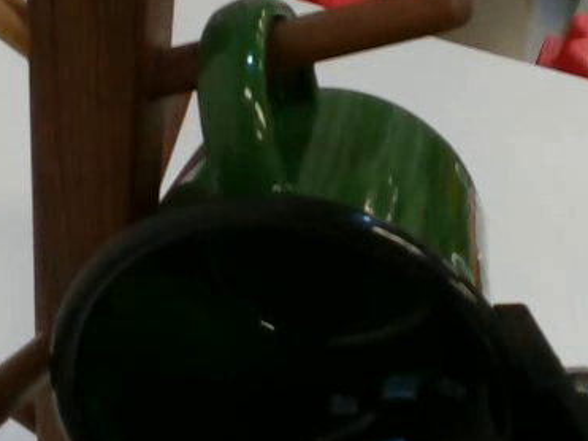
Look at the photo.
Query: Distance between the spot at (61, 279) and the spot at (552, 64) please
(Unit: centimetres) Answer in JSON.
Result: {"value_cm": 76.4}
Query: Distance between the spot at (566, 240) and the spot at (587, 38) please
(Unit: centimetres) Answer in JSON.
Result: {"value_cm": 33.3}
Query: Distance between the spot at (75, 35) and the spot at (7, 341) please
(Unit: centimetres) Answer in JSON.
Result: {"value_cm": 33.0}
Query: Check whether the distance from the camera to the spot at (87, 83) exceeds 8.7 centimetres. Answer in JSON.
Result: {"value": true}
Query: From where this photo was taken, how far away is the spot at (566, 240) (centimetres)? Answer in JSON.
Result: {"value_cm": 59.1}
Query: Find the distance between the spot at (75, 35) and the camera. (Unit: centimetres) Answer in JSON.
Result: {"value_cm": 17.4}
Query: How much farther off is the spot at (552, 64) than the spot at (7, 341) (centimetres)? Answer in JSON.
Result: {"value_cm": 42.6}
